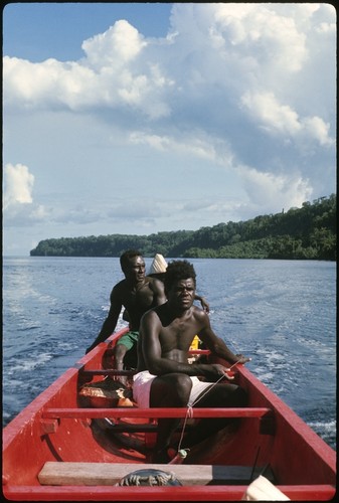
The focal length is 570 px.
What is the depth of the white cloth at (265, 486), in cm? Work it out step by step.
Edge pixels: (244, 498), (290, 499)
Actual size ≈ 16.7 cm
Size in the image = √((290 − 244)² + (499 − 498)²) = 46 px
Depth = focal length × actual size / size in the image = 570 × 16.7 / 46 = 206.9 cm
